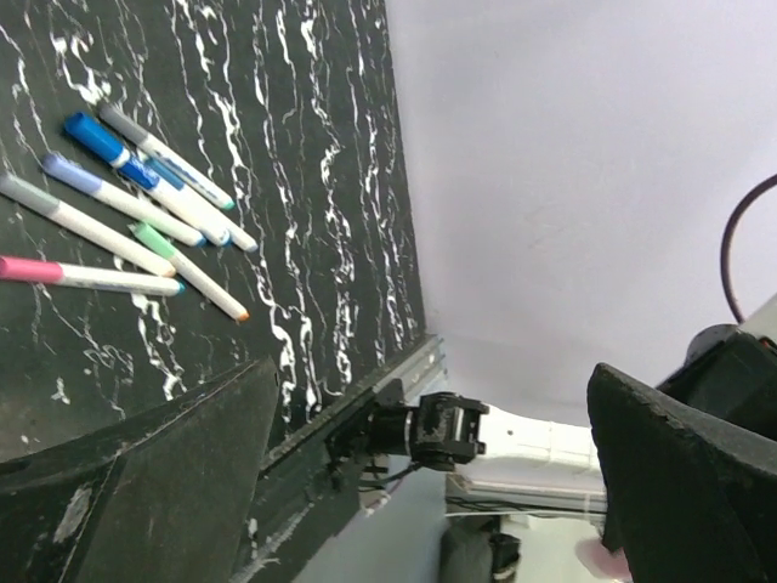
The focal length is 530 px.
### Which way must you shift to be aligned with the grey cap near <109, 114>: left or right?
From what I can see, left.

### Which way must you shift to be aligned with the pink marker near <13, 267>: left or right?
From what I can see, left.

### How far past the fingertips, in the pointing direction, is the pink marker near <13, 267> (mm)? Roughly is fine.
114 millimeters or so.

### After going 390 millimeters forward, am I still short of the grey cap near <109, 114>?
no

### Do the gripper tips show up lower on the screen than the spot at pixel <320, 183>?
Yes.

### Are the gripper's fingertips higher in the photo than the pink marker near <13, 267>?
No.

